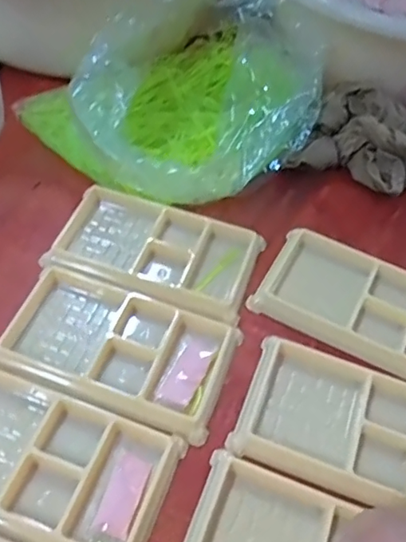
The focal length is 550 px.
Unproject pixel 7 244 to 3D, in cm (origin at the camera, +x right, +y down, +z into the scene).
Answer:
(-13.8, -1.9, 38.1)

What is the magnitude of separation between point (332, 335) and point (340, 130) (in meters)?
0.180

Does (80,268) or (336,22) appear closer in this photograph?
(80,268)

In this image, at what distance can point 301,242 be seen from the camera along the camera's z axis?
40.1cm

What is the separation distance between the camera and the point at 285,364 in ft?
1.107

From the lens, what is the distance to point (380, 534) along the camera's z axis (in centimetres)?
17.1

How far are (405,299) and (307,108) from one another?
0.517 feet

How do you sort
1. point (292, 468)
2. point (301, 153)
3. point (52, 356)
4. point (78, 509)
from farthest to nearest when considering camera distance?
point (301, 153) > point (52, 356) > point (292, 468) > point (78, 509)

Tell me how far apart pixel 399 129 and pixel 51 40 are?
299mm

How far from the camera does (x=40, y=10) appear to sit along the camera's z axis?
1.499ft

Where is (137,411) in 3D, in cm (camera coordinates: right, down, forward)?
(-3.7, 7.9, 30.4)

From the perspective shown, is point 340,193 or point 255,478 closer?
point 255,478

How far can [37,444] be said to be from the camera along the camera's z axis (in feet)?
0.920

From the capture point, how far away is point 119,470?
0.284 m

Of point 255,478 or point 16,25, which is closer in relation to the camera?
point 255,478

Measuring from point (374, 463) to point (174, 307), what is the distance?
0.486ft

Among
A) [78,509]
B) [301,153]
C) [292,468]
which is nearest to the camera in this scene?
[78,509]

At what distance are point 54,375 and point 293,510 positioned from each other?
151 millimetres

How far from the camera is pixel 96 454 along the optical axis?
0.283 m

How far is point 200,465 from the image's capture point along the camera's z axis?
0.297 m

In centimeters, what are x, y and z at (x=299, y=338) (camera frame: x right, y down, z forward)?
(6.2, 4.4, 35.4)

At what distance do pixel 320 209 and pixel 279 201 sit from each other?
0.031 meters

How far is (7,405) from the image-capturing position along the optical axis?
1.015 ft
